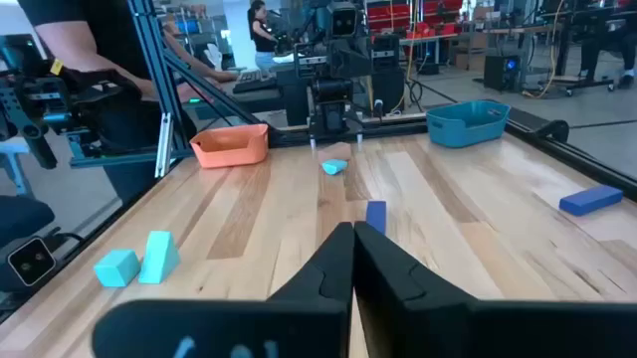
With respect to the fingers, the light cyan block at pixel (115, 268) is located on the left.
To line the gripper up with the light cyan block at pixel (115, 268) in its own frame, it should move 23.7 centimetres left and 15.6 centimetres down.
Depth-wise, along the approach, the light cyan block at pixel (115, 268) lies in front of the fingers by 19.7 centimetres.
